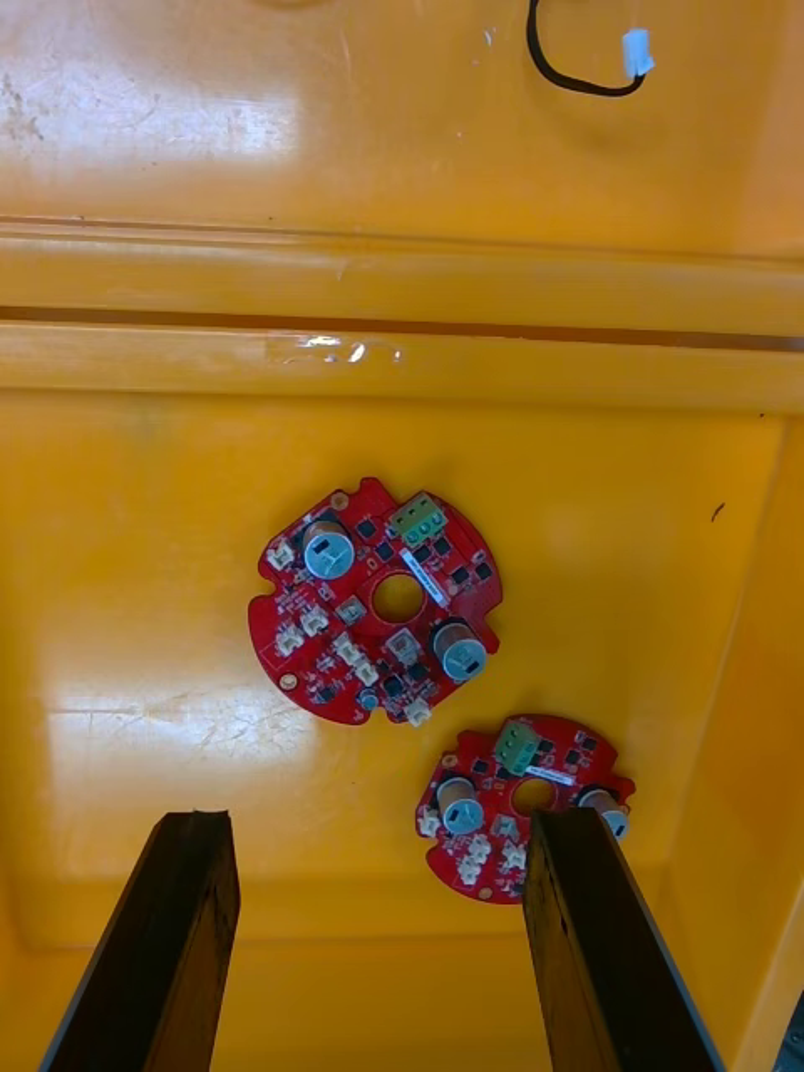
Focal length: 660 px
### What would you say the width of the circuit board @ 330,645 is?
9.0 centimetres.

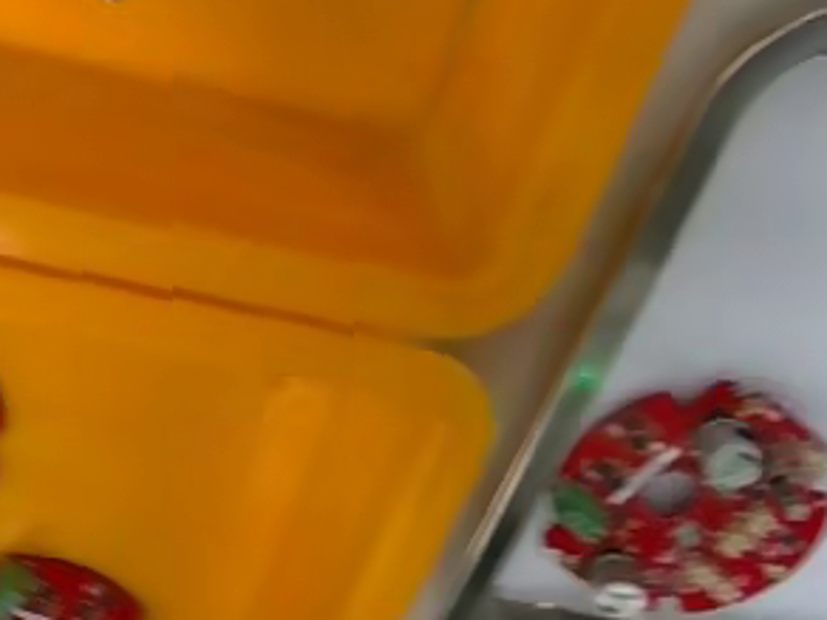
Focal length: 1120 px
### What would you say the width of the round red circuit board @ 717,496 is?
8.8 centimetres.

